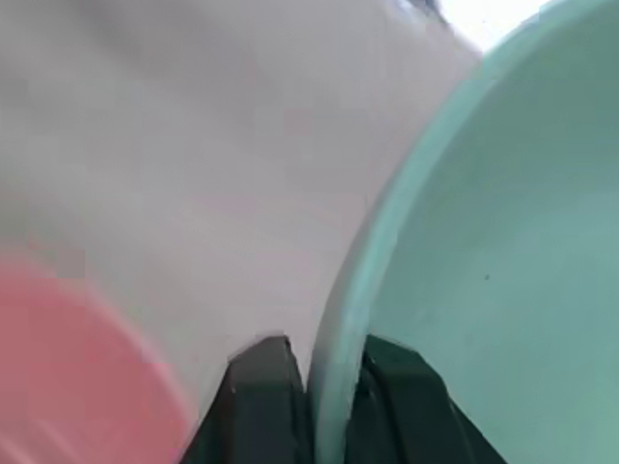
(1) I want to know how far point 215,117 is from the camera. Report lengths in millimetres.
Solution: 387
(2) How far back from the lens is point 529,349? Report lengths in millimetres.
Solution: 117
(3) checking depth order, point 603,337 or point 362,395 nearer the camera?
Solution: point 362,395
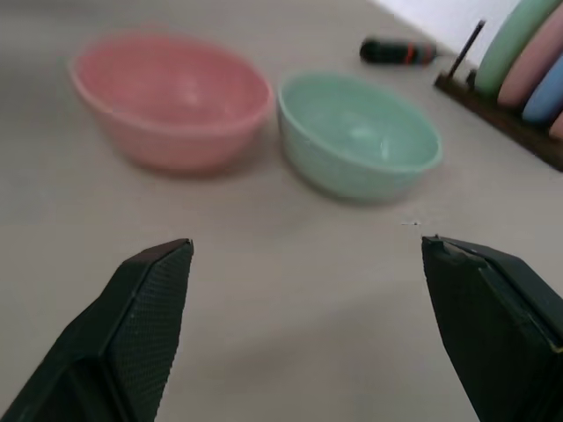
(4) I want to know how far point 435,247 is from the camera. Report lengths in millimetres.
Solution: 92
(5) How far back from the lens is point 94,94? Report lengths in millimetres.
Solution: 233
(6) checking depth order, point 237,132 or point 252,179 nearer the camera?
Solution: point 237,132
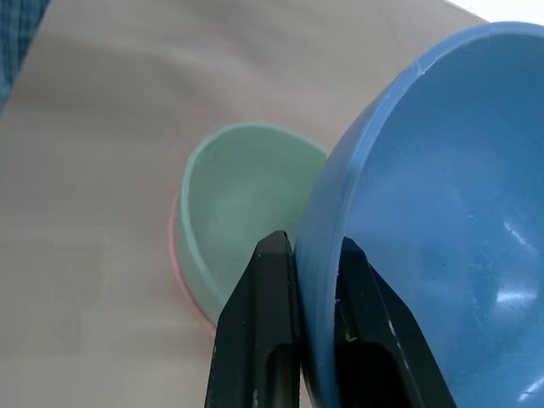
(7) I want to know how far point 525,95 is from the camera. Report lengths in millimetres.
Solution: 108
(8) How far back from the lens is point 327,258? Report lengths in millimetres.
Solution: 62
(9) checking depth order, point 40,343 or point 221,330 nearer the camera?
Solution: point 221,330
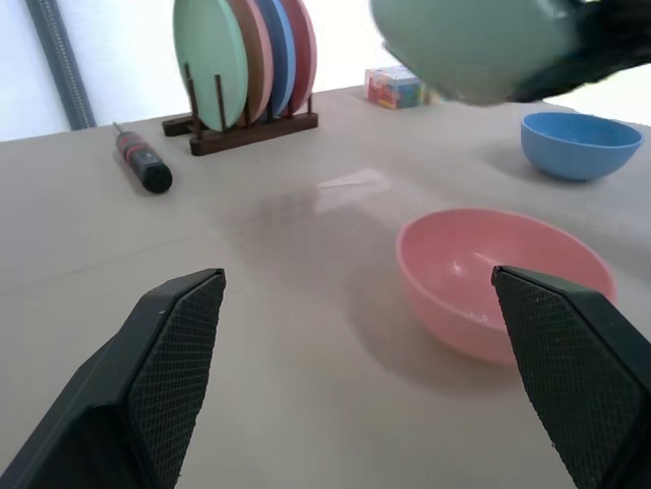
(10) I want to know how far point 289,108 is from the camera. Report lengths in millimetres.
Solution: 621
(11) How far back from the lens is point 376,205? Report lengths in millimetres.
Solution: 436
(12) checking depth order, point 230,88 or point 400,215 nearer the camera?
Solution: point 400,215
